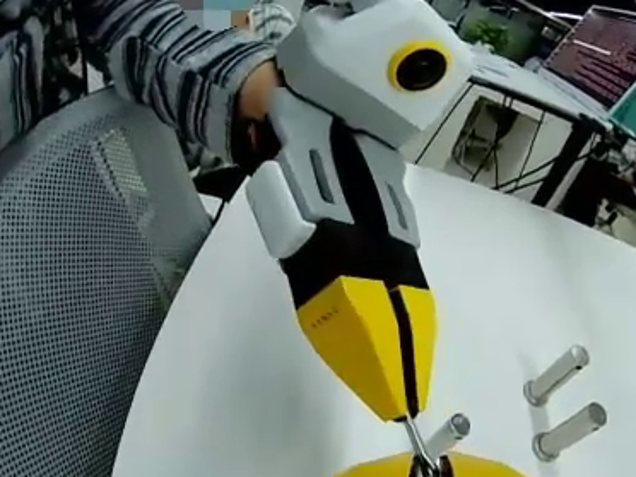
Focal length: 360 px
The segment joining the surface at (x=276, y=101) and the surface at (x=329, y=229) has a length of 60 mm.
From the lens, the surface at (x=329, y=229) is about 117 mm away.
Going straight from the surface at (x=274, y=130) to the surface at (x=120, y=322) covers 204 mm.
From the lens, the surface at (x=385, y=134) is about 170 mm away.
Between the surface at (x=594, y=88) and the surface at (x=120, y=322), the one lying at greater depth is the surface at (x=594, y=88).
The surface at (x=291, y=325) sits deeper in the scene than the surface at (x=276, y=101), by 132 mm.
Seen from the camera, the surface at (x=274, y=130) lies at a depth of 137 mm.
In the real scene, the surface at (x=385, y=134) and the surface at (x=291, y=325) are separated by 161 mm, point to point.
